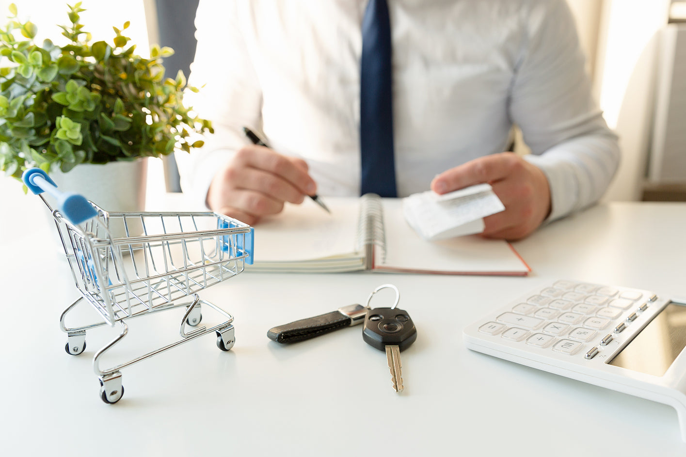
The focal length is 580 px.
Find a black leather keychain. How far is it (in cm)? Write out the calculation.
Location: (324, 322)
Edge pixels: (271, 339), (397, 296)
Apparent size = √((397 − 271)² + (339 − 296)²) = 133 px
Real size ≈ 8.6 cm
Depth = focal length × real size ÷ apparent size = 580 × 8.6 ÷ 133 = 37.5 cm
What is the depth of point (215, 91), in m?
0.740
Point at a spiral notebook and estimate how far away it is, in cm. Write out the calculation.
Location: (369, 244)
Edge pixels: (255, 232), (523, 260)
Apparent size = √((523 − 255)² + (260 − 232)²) = 269 px
Real size ≈ 24.2 cm
Depth = focal length × real size ÷ apparent size = 580 × 24.2 ÷ 269 = 52.2 cm
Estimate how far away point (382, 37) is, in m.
0.752
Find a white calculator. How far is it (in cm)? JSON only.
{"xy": [628, 346], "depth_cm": 33.1}
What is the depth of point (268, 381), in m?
0.326
